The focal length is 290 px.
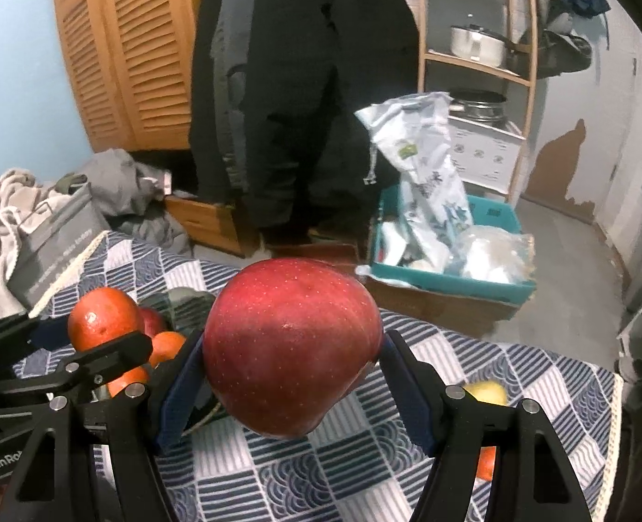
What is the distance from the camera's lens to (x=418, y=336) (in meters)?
0.367

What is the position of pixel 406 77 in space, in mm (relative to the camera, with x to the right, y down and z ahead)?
(208, -418, 539)

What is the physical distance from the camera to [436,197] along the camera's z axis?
1.712ft

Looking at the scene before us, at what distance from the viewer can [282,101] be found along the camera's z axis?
457 millimetres

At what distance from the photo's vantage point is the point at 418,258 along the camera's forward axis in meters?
0.563

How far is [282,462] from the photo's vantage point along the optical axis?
26.1 cm

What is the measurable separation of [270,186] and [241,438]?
1.560 feet

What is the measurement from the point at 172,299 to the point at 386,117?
0.472 metres

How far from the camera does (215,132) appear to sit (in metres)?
0.572

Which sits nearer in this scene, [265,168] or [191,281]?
[191,281]

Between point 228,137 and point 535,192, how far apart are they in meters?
1.623

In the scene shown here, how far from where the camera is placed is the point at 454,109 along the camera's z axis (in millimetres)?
632

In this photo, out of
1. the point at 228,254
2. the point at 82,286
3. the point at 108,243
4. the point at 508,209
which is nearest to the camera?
the point at 82,286

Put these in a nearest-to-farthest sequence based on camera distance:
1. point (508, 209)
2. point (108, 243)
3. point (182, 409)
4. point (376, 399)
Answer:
point (182, 409) < point (376, 399) < point (108, 243) < point (508, 209)

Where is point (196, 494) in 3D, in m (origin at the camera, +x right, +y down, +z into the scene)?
(-0.129, 0.260, 0.214)

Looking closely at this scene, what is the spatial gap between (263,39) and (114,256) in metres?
0.537

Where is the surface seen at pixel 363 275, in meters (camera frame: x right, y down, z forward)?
(0.082, 0.028, 0.548)

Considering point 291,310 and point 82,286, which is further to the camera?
point 82,286

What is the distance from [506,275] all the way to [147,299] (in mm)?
660

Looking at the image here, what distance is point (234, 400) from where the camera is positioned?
0.295 ft

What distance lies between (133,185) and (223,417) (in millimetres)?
779

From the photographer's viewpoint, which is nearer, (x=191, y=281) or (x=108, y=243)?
(x=191, y=281)

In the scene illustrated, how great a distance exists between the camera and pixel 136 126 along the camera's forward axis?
73.0 cm
